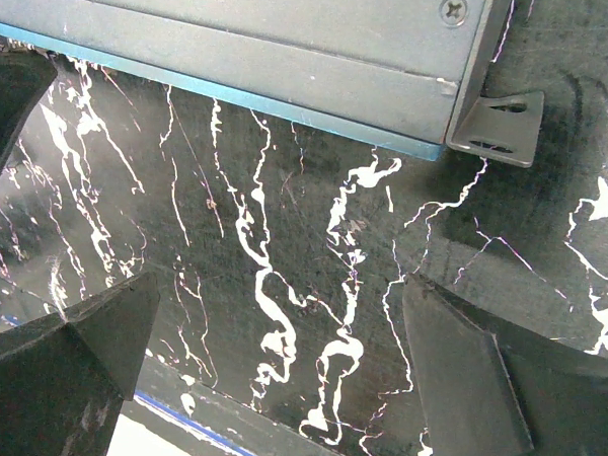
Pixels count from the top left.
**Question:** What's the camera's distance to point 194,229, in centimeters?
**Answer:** Its depth is about 24.1 cm.

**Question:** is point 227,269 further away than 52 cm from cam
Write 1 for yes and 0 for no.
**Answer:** 0

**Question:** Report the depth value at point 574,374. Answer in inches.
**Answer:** 2.4 in from the camera.

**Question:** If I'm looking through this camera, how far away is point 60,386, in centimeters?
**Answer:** Somewhere near 8.7 cm.

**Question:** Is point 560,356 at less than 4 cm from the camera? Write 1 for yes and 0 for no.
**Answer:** 0

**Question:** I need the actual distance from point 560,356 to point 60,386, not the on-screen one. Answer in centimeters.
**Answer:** My estimate is 9.6 cm.

